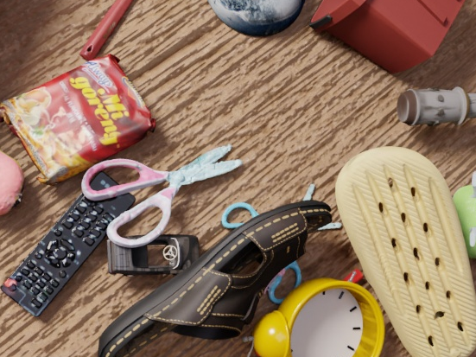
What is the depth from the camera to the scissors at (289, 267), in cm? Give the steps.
Opposite edges: (224, 210), (282, 301)
True size across the view ≈ 11.4 cm
Apparent size = √((282 − 224)² + (301 − 210)²) = 108 px
Focal length ≈ 790 px
Distance = focal length × true size ÷ apparent size = 790 × 11.4 ÷ 108 = 83.4 cm
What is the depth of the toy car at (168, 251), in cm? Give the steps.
Opposite edges: (107, 255), (199, 253)
True size across the view ≈ 9.1 cm
Apparent size = √((199 − 107)² + (255 − 253)²) = 92 px
Distance = focal length × true size ÷ apparent size = 790 × 9.1 ÷ 92 = 78.1 cm
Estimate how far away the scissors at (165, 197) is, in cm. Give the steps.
Opposite edges: (107, 237), (241, 160)
True size across the view ≈ 15.4 cm
Apparent size = √((241 − 107)² + (237 − 160)²) = 155 px
Distance = focal length × true size ÷ apparent size = 790 × 15.4 ÷ 155 = 78.5 cm
